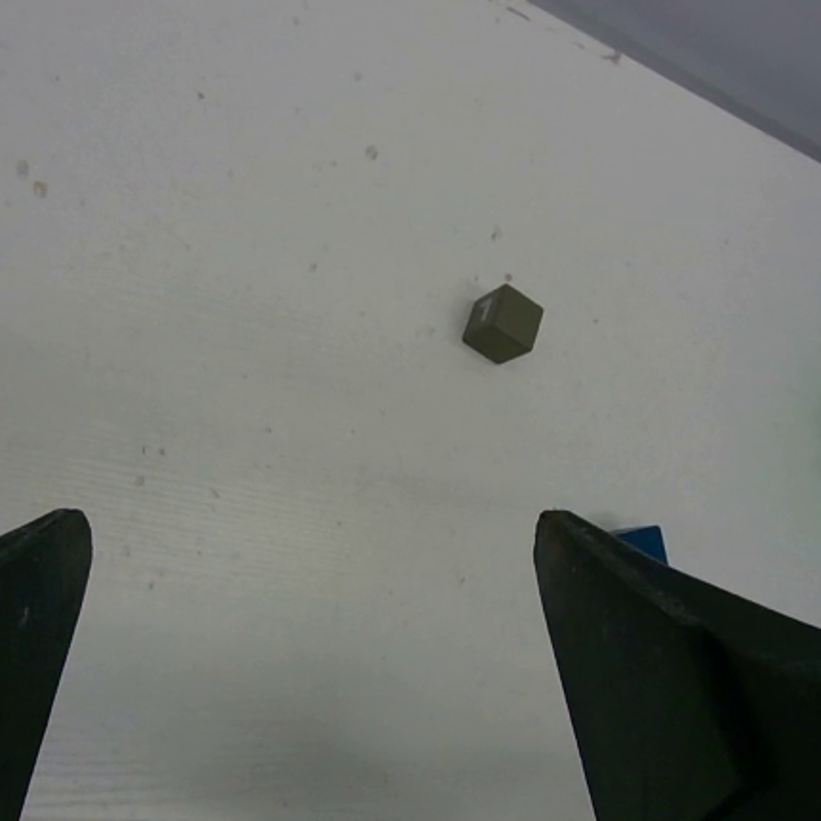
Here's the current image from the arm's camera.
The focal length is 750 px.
sideways offset of the dark grey-brown cube from fingertips ... Right by 9.7 cm.
lens-to-dark grey-brown cube distance ... 40.4 cm.
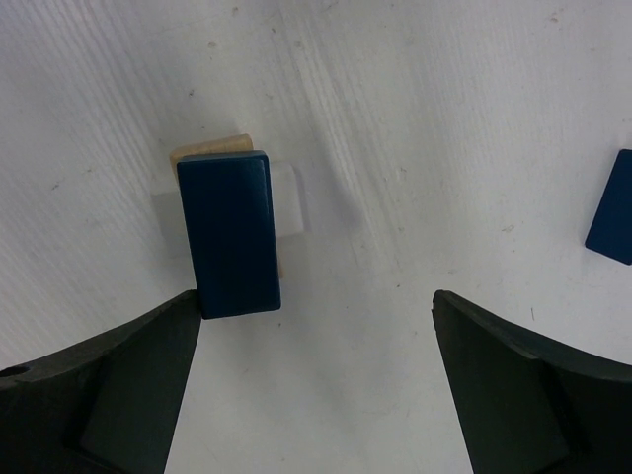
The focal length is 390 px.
sideways offset of the dark blue block at x=224, y=188 from fingertips ... Left by 3.1 cm.
lens-to-dark blue block at x=224, y=188 distance ... 12.7 cm.
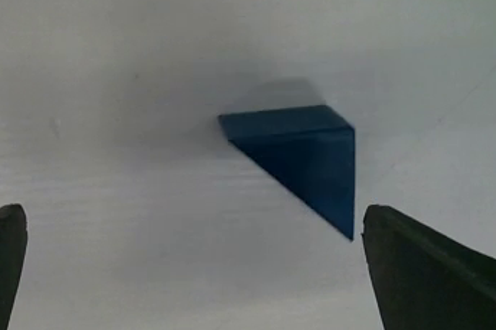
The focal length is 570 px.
sideways offset of the blue block from fingertips ... Right by 3.3 cm.
lens-to-blue block distance ... 18.4 cm.
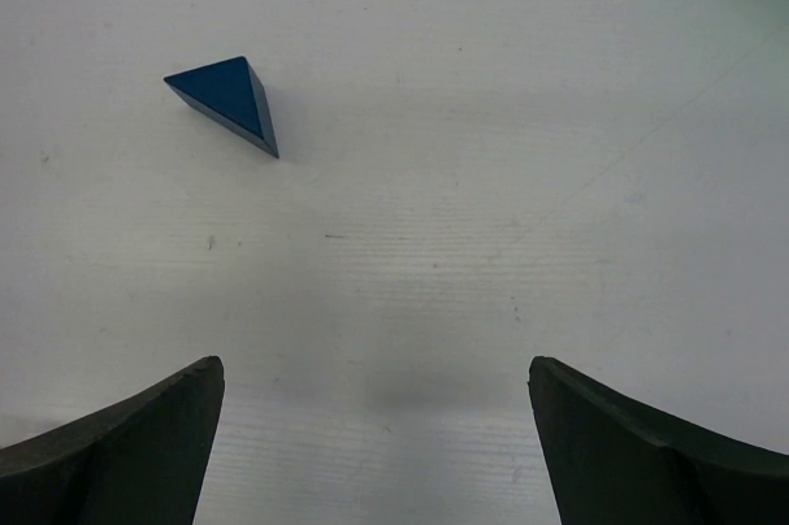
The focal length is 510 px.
sideways offset of the blue block from fingertips ... Left by 7.1 cm.
lens-to-blue block distance ... 23.1 cm.
